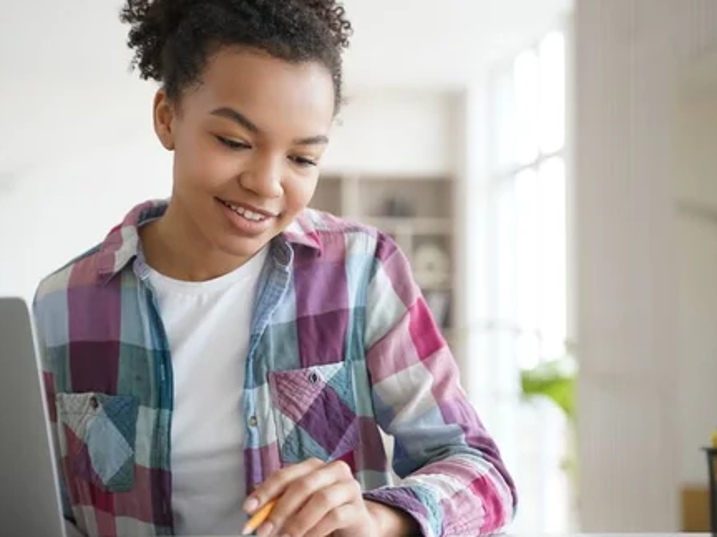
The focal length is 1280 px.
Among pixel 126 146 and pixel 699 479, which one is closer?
pixel 699 479

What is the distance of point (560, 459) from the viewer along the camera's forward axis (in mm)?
7447

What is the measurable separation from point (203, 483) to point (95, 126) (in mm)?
7264

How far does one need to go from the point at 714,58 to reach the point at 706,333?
0.57 m

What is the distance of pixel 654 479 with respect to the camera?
2876 mm

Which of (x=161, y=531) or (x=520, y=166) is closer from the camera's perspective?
(x=161, y=531)

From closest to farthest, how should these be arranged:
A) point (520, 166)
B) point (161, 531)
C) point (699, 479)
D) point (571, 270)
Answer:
point (161, 531) → point (699, 479) → point (571, 270) → point (520, 166)

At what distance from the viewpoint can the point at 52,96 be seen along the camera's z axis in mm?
8469

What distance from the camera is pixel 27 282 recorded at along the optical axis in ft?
27.7

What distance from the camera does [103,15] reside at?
708 cm

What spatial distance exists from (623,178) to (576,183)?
0.29 m

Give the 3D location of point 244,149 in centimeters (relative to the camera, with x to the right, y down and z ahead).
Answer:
(-13, -13, 144)

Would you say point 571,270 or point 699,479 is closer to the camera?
point 699,479

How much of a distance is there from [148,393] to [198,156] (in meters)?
0.32

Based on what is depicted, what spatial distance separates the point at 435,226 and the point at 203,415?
7382 millimetres

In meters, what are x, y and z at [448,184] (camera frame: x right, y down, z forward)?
(0.64, -0.59, 8.99)

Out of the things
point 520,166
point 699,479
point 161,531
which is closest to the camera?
point 161,531

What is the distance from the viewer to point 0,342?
0.93 metres

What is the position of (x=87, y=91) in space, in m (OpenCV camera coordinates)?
(-1.83, -1.19, 8.55)

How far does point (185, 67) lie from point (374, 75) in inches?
273

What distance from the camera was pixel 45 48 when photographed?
7.88 meters

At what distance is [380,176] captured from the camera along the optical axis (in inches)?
348

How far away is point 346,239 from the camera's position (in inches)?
64.5
